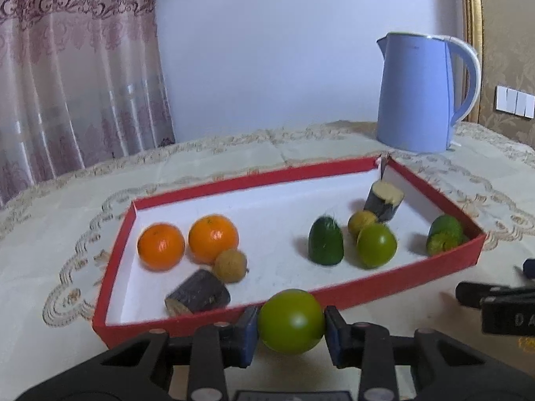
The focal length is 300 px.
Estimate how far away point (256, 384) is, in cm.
15.7
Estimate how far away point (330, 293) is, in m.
0.180
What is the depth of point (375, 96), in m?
1.009
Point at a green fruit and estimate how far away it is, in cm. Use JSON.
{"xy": [292, 321], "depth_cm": 13.1}
